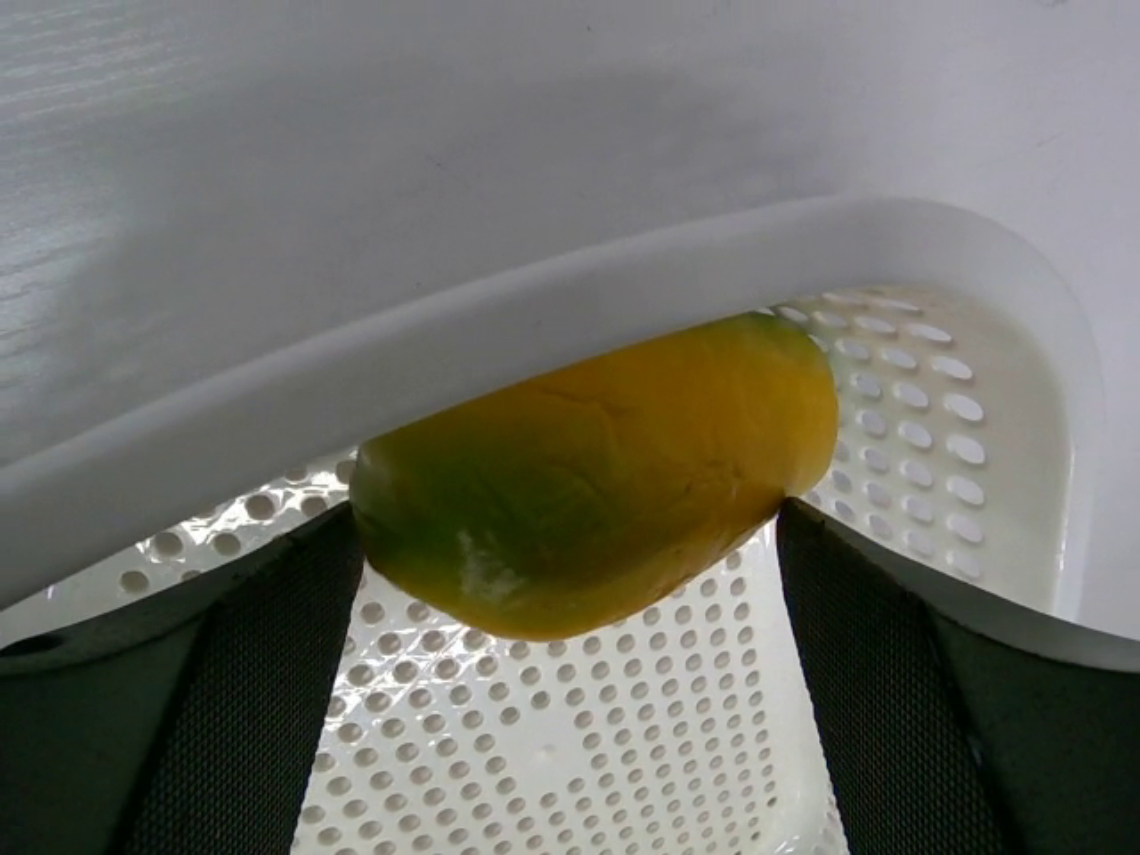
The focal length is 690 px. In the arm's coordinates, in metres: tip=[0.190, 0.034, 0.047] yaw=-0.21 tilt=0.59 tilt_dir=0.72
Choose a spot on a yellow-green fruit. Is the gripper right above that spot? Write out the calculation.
Yellow-green fruit: at (547, 506)
Where the gripper would land: (563, 506)
Offset right in the image ≈ -0.011 m
Offset up in the image ≈ 0.015 m
Image right, in the arm's axes = (cos(yaw), sin(yaw)) = (cos(-0.21), sin(-0.21)) = (0.978, -0.208)
Image up, in the arm's axes = (-sin(yaw), cos(yaw)) = (0.208, 0.978)
Move = offset right × image right + offset up × image up = -0.011 × (0.978, -0.208) + 0.015 × (0.208, 0.978) = (-0.008, 0.017) m
Goal = tip + move = (0.190, 0.034) + (-0.008, 0.017) = (0.182, 0.051) m
Distance to move = √((-0.008)² + 0.017²) = 0.019 m
Lined up (within 0.02 m)? 0.019 < 0.02, so yes
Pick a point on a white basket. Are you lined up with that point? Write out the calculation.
White basket: at (659, 731)
Where the gripper would land: (563, 506)
Offset right in the image ≈ 0.054 m
Offset up in the image ≈ -0.132 m
Image right, in the arm's axes = (cos(yaw), sin(yaw)) = (cos(-0.21), sin(-0.21)) = (0.978, -0.208)
Image up, in the arm's axes = (-sin(yaw), cos(yaw)) = (0.208, 0.978)
Move = offset right × image right + offset up × image up = 0.054 × (0.978, -0.208) + (-0.132) × (0.208, 0.978) = (0.025, -0.140) m
Goal = tip + move = (0.190, 0.034) + (0.025, -0.140) = (0.215, -0.106) m
Distance to move = √(0.025² + (-0.140)²) = 0.142 m
Lined up (within 0.02 m)? 0.142 ≥ 0.02, so no
